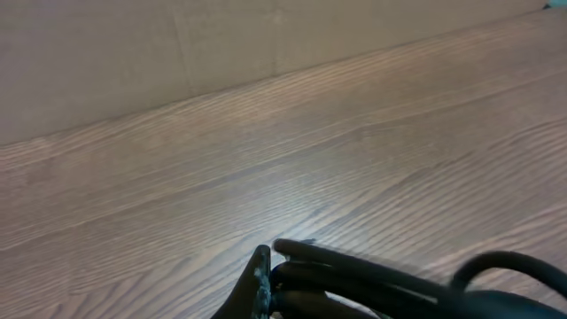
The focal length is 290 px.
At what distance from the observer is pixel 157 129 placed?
45.1 centimetres

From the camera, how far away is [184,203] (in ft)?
1.284

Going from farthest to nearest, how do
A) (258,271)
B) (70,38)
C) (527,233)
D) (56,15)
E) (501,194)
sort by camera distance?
1. (501,194)
2. (527,233)
3. (70,38)
4. (56,15)
5. (258,271)

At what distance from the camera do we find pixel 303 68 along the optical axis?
0.531m

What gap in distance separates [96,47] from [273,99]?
0.848 ft

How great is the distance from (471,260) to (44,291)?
1.710 feet

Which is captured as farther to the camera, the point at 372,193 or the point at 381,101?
the point at 381,101

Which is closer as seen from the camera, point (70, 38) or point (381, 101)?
point (70, 38)

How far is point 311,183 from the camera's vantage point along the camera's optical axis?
0.414 meters

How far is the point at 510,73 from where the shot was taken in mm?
549

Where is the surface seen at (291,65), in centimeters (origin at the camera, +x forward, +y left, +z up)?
(51.2, -1.2, 16.8)

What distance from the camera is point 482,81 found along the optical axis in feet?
1.759

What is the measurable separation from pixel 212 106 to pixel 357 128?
24.1cm

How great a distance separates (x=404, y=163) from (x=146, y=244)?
0.379m

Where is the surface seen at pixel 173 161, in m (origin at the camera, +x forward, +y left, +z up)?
(0.423, 0.164, -0.003)

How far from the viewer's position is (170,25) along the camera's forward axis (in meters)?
0.376

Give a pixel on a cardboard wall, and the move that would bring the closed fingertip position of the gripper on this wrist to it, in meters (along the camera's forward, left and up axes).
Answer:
(133, 53), offset (0.292, 0.204, 0.178)

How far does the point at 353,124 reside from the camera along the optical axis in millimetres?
471
